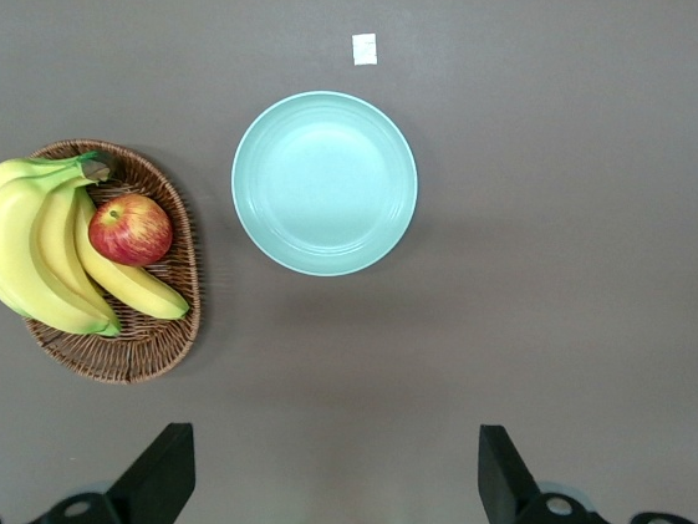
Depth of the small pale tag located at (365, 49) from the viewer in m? 0.496
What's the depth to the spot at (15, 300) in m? 0.466
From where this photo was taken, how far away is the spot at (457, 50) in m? 0.492
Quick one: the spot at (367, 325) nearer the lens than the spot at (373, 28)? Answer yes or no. No
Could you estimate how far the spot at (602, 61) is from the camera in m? 0.488
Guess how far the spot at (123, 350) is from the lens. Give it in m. 0.585
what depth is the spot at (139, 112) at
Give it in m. 0.524
